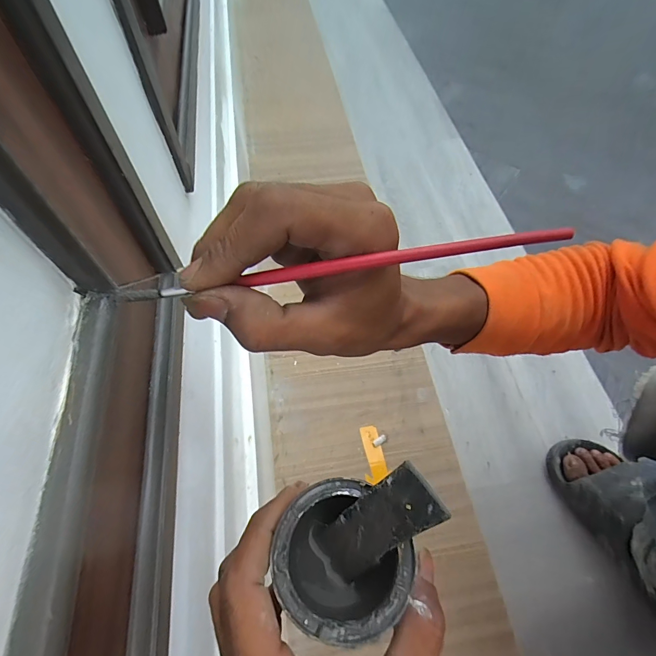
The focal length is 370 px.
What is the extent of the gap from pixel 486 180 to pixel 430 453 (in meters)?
0.750

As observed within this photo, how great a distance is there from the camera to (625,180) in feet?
3.188

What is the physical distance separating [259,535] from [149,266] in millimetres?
180

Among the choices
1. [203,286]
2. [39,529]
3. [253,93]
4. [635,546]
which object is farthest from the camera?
[253,93]

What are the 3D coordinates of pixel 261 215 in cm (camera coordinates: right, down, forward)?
(-2.5, -4.1, 13.8)

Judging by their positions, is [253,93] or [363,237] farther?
[253,93]

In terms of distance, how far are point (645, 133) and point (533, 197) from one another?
1.476ft

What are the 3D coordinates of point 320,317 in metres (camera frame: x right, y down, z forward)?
(-0.003, -0.004, 0.166)

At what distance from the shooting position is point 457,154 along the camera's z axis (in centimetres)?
103.9

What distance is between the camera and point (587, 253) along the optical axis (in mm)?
309

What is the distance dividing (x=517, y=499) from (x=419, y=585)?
0.504 m

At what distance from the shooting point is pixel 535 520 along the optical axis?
556 millimetres

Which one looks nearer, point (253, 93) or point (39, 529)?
point (39, 529)

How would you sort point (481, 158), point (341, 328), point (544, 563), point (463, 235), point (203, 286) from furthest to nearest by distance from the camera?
point (481, 158)
point (463, 235)
point (544, 563)
point (341, 328)
point (203, 286)

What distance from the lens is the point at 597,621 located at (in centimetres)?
48.7

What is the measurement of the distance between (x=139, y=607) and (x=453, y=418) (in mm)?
578

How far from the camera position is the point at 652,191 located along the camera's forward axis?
952 mm

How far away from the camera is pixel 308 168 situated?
1035mm

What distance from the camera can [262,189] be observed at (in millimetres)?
140

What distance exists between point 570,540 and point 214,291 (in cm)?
66.7

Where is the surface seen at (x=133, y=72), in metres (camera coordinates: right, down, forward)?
(-0.134, -0.175, 0.262)

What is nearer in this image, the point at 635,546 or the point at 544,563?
the point at 635,546

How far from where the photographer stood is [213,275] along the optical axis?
0.145m
